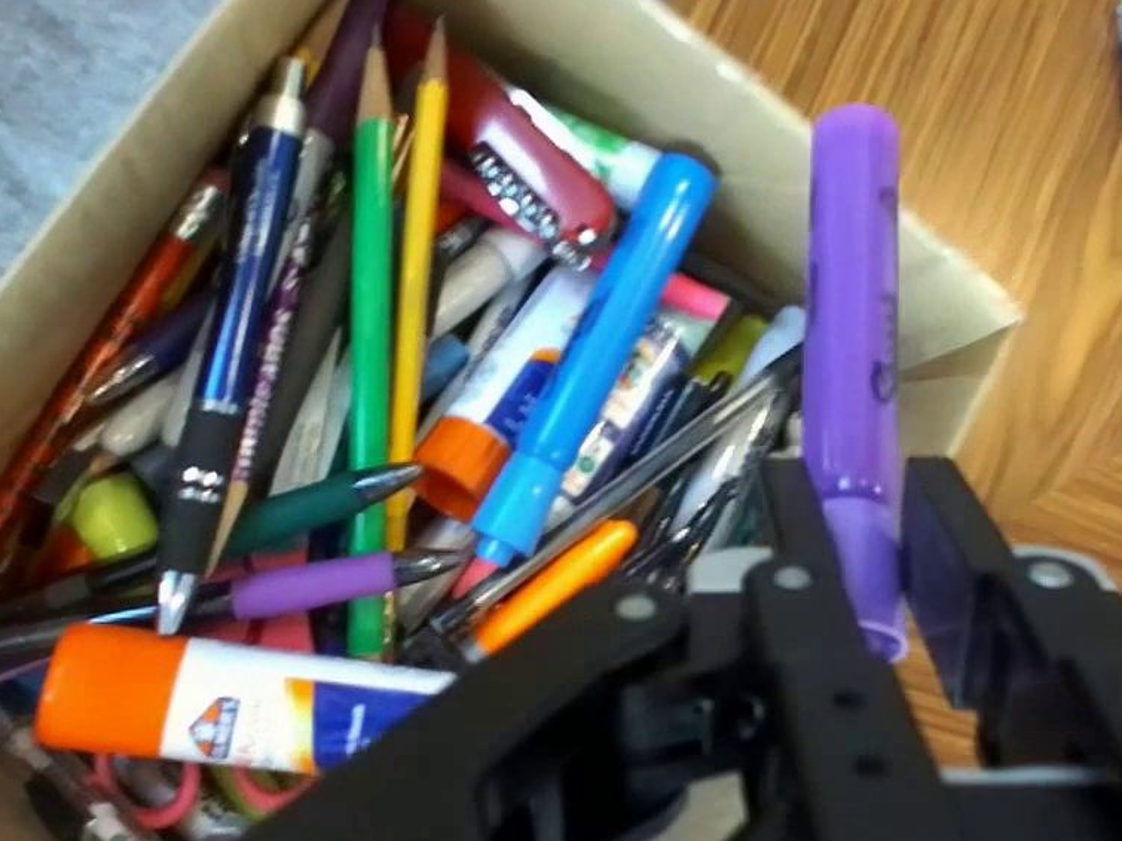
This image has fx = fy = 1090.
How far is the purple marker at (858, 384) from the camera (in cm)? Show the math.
Actual size ≈ 1.6 cm
Endpoints: (802, 386), (897, 384)
Size in pixels = √((897 - 802)² + (386 - 384)²) = 95 px
Distance = focal length × actual size / size in pixels = 1090 × 1.6 / 95 = 18.4 cm
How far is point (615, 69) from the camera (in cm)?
28.7
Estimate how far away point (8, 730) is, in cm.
25.9
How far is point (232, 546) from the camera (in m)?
0.262
